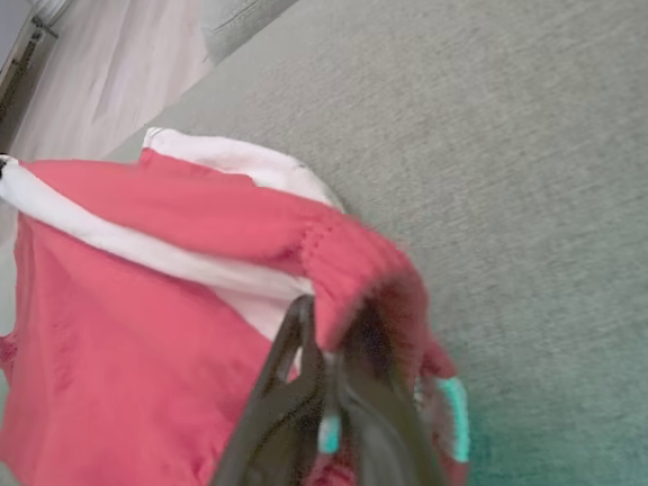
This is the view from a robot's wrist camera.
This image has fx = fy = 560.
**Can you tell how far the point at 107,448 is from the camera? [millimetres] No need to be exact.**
192 mm, roughly.

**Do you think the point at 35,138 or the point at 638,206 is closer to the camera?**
The point at 638,206 is closer to the camera.

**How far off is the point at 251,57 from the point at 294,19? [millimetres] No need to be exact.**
Approximately 34 mm.

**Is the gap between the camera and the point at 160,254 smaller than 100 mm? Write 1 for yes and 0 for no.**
0

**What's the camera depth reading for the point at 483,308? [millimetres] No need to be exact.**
150 mm from the camera.

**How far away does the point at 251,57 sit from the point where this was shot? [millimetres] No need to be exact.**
Estimated at 339 mm.

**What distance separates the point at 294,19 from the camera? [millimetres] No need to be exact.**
The camera is 326 mm from the point at 294,19.

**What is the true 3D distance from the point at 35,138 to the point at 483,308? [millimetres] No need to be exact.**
About 2488 mm, straight-line.

